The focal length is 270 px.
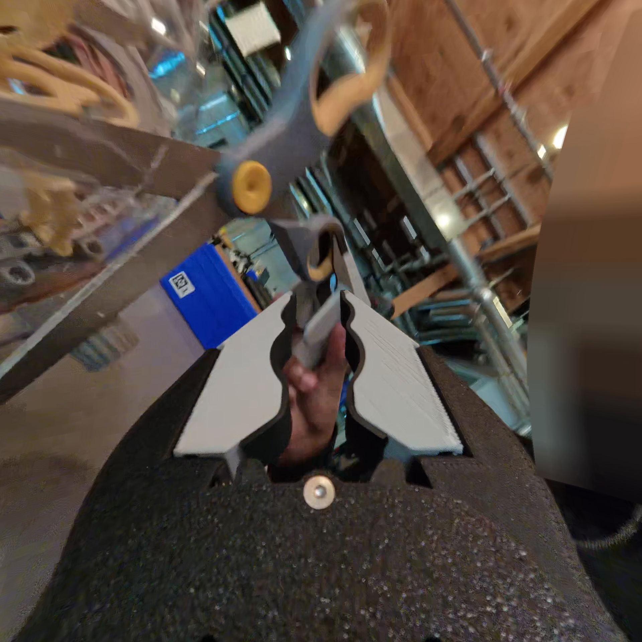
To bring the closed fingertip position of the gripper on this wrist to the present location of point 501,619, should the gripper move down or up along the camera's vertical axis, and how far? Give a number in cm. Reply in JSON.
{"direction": "down", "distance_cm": 5.7}

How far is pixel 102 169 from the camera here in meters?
0.07

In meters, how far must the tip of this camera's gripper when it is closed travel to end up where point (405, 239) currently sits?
4.46

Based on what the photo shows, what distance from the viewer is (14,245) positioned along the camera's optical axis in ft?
0.24

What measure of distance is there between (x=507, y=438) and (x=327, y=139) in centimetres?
12.0

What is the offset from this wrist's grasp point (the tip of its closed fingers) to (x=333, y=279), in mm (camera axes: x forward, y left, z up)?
(93, -11, 23)

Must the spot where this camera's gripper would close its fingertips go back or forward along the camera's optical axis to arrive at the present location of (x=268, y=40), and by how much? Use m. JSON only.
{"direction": "forward", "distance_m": 1.780}

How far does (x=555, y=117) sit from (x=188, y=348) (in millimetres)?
3093

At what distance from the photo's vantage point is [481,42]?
225.7 centimetres

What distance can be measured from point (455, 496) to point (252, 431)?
4.7cm

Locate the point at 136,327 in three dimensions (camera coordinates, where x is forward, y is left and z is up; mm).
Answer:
(330, 226, -8)

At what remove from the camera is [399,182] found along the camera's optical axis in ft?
9.13

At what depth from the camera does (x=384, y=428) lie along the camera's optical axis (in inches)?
2.67

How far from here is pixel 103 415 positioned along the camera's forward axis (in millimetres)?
208

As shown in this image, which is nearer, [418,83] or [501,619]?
[501,619]

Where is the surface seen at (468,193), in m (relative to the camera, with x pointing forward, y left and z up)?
(3.115, -1.711, 1.475)

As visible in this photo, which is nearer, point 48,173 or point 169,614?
point 169,614

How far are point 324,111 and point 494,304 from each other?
282.8 centimetres

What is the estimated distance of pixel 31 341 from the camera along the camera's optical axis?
3.45 inches

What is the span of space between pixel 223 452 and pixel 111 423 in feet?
0.69

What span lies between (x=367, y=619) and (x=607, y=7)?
3014mm

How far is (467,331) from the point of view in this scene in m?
3.41

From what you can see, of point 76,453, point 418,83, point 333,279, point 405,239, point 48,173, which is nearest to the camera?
point 48,173

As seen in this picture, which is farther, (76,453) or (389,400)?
(76,453)

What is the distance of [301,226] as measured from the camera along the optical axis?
13.3cm

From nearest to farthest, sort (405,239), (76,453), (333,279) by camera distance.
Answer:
(76,453), (333,279), (405,239)

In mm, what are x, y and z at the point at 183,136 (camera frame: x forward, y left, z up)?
(111, 56, 76)
